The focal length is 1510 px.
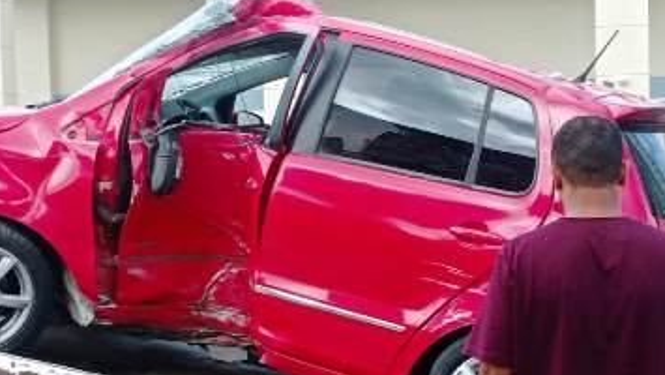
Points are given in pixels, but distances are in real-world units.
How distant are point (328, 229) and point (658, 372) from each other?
2195 millimetres

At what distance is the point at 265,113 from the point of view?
282 inches

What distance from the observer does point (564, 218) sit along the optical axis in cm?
366

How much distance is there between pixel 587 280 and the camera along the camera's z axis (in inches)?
140

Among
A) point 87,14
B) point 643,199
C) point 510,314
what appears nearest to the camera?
point 510,314

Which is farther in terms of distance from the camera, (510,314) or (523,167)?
(523,167)

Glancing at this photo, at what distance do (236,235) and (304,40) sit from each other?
809mm

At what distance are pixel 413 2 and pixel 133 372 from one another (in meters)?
19.4

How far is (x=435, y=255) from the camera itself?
5.47 metres

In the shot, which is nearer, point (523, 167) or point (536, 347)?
point (536, 347)

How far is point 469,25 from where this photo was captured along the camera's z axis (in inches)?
988

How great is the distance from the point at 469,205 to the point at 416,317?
45 cm

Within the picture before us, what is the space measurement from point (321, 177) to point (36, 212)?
3.66 feet

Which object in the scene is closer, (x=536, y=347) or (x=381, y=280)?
(x=536, y=347)

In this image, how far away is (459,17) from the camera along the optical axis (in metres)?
25.1

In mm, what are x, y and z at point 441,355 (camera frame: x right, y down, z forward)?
(396, 612, 5516)

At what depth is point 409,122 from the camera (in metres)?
5.72

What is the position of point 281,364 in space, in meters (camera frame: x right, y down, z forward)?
(-0.19, 0.67, 5.74)

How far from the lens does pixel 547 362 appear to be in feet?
11.8

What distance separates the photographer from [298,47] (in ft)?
19.8

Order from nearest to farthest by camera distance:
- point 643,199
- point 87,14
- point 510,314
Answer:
point 510,314 → point 643,199 → point 87,14

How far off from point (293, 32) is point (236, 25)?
22 centimetres

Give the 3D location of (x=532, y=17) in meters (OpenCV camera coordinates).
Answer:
(3.26, -2.76, 24.90)
